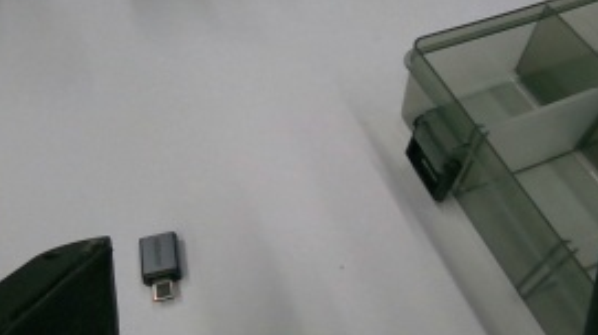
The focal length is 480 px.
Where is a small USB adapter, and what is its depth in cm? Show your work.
Pixel: (159, 267)
Endpoints: (158, 235), (164, 301)
Apparent span = sqrt((164 - 158)^2 + (301 - 235)^2) = 66 px
Real span: about 2.5 cm
Distance from the camera = focal length * real span / apparent span = 480 * 2.5 / 66 = 18.2 cm
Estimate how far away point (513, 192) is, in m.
0.16
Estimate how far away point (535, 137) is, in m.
0.18
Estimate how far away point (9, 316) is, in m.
0.06
